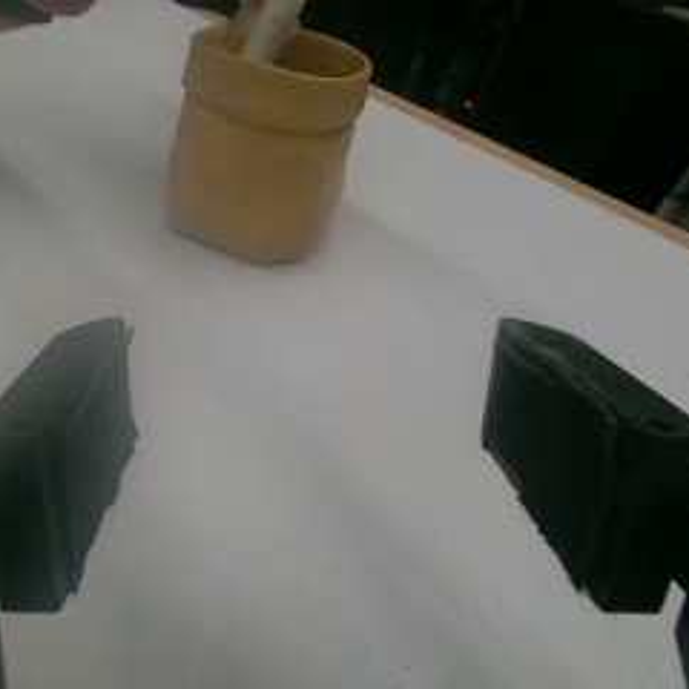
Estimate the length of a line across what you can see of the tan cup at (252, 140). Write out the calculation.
Real size: about 6.5 cm
Edge pixels: (180, 129), (347, 156)
Size in the image = sqrt((347 - 180)^2 + (156 - 129)^2) = 169 px
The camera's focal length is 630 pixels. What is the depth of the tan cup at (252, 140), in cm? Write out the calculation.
Depth = focal length * real size / size in the image = 630 * 6.5 / 169 = 24.2 cm
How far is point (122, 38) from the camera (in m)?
0.48
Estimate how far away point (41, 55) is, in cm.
40.8
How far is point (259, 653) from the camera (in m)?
0.13
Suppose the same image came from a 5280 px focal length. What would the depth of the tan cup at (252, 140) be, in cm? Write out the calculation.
Depth = focal length * real size / size in the image = 5280 * 6.5 / 169 = 203.1 cm
